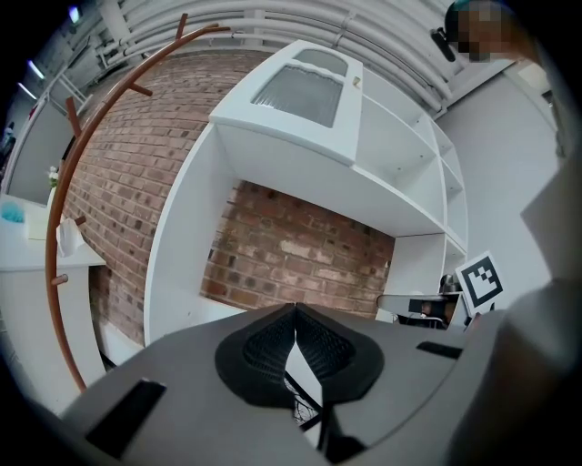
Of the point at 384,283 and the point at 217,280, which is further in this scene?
the point at 384,283

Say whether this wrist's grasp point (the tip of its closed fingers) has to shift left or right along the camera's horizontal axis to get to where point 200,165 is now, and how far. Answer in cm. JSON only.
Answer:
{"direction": "left", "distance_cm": 19.5}

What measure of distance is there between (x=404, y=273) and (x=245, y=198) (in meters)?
0.690

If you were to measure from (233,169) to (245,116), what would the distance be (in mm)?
210

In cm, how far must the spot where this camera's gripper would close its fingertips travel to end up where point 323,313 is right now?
2.5

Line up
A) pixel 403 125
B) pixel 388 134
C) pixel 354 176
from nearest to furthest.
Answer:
pixel 354 176 < pixel 403 125 < pixel 388 134

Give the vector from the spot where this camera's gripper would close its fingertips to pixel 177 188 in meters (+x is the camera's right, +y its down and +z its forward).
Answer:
(-0.209, -0.133, 0.081)

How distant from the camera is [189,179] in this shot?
212 millimetres

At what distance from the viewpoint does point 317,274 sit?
0.547 meters

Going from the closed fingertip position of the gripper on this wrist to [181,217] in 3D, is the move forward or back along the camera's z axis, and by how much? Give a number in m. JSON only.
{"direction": "forward", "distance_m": 0.114}

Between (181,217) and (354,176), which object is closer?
(181,217)

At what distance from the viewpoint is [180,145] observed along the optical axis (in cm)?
47.3

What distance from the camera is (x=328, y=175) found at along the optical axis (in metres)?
0.300

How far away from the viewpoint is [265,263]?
1.681 feet

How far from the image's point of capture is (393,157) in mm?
485

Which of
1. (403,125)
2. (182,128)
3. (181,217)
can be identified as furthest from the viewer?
(182,128)

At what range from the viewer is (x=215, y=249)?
482 millimetres

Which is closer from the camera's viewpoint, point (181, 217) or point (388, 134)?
point (181, 217)

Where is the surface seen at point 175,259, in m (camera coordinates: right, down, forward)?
(-0.246, 0.052, 0.232)

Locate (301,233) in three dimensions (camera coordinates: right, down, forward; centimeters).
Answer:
(3.1, -0.5, 54.7)

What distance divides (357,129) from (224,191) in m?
0.393

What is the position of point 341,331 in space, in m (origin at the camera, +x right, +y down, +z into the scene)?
(0.026, 0.053, 0.064)

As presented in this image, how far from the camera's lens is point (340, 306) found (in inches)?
21.86

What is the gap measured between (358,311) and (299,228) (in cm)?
48.4

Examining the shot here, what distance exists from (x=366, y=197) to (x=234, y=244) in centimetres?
47.1

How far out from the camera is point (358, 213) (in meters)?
0.448

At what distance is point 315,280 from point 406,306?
406 mm
